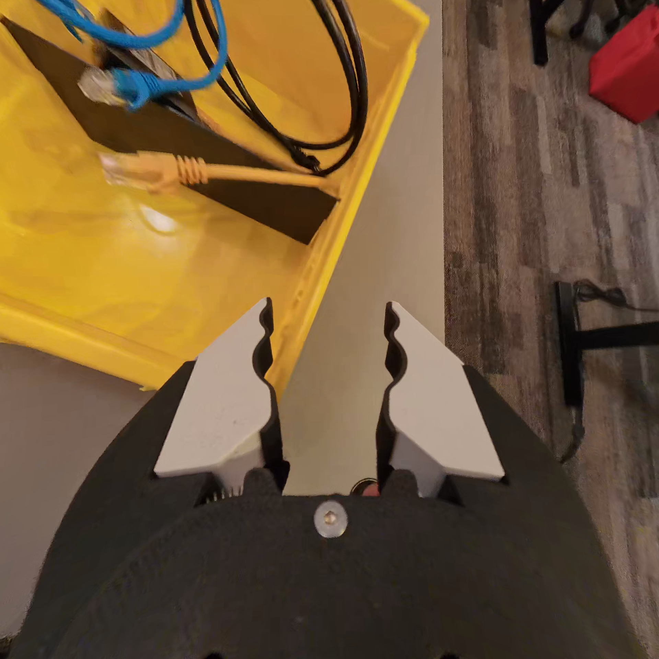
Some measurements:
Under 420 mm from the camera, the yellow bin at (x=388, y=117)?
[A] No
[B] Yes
[B]
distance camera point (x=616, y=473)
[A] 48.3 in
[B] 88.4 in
[A]
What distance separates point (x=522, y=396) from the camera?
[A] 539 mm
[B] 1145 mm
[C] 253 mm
[B]
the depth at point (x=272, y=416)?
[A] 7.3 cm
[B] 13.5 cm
[A]
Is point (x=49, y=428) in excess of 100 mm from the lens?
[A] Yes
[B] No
[A]
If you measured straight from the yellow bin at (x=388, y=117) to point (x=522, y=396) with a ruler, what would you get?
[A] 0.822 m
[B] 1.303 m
[B]
